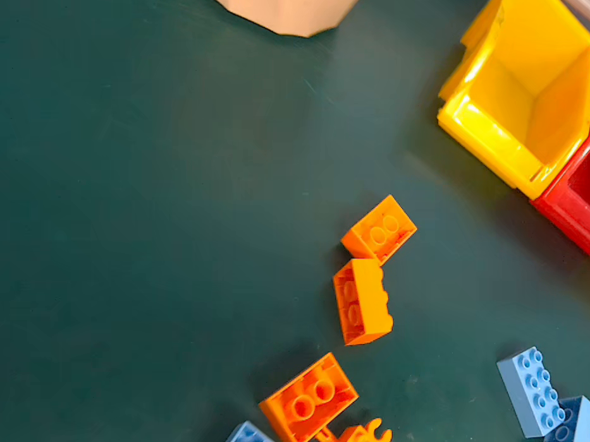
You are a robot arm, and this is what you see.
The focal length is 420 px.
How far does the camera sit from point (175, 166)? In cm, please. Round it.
It's roughly 30 cm from the lens.
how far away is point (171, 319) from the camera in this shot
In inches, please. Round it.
It's about 10 in away.
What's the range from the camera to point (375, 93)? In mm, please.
392 mm.
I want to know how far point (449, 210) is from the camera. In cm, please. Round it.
The camera is 37 cm from point (449, 210).
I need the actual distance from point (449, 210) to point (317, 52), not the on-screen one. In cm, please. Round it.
Around 16 cm, point to point.
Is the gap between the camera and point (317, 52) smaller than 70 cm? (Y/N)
Y
